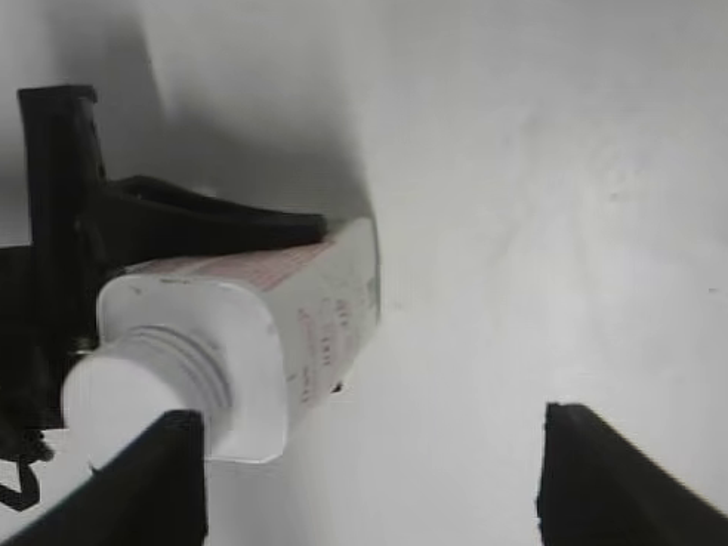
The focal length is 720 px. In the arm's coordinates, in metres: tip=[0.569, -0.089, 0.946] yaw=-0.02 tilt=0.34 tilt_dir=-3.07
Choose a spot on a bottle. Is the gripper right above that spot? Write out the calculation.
Bottle: pixel (298, 329)
Going straight down, the gripper lands at: (516, 191)
Error right in the picture ≈ -0.049 m
Error up in the picture ≈ -0.023 m
Picture right, in the arm's axes = (cos(yaw), sin(yaw)) = (cos(-0.02), sin(-0.02)) = (1.000, -0.020)
Picture up, in the arm's axes = (-sin(yaw), cos(yaw)) = (0.020, 1.000)
Move = error right × picture right + error up × picture up = -0.049 × (1.000, -0.020) + (-0.023) × (0.020, 1.000) = (-0.049, -0.022) m
New position = tip + move = (0.569, -0.089) + (-0.049, -0.022) = (0.520, -0.111) m
Length of the move = √((-0.049)² + (-0.022)²) = 0.054 m
Lined up (within 0.02 m)? 0.054 ≥ 0.02, so no
